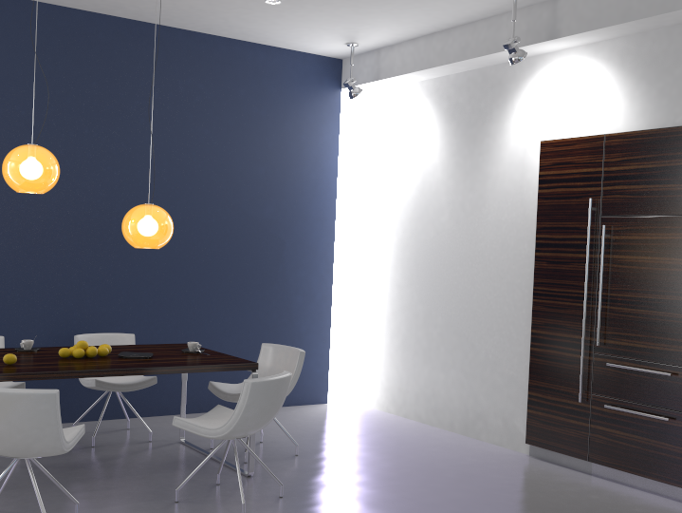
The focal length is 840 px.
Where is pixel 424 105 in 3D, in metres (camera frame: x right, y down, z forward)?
(0.78, -1.41, 8.00)

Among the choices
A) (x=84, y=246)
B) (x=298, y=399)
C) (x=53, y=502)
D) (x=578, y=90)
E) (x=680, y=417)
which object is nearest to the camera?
(x=53, y=502)

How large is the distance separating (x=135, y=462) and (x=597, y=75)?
174 inches

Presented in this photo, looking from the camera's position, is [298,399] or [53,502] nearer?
[53,502]

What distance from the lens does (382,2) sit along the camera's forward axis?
6.58m

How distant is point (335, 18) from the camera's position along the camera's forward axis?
7.07 metres

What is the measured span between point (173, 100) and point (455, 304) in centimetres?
312

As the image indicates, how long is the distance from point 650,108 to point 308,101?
3.41 metres

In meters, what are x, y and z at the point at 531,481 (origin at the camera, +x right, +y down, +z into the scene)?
(1.34, 1.59, 6.04)

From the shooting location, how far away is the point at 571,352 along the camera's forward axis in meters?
6.46

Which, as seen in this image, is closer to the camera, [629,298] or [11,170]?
[11,170]

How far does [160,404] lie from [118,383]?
124cm

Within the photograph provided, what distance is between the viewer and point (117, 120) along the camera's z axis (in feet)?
23.6

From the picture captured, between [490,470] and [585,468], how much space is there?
0.73 meters

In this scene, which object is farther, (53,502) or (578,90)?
(578,90)

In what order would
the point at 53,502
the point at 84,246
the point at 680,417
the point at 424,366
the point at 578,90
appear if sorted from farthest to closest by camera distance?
the point at 424,366 > the point at 84,246 > the point at 578,90 > the point at 680,417 > the point at 53,502

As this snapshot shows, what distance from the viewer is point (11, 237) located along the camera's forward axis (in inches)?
264

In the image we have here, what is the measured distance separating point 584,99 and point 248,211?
10.4ft

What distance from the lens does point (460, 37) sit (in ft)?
23.6

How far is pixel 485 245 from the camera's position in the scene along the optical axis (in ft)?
23.9

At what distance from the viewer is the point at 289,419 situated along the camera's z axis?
7.70 meters

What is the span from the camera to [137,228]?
18.4 ft

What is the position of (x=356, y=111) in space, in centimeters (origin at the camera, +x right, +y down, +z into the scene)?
(15, -151, 886)
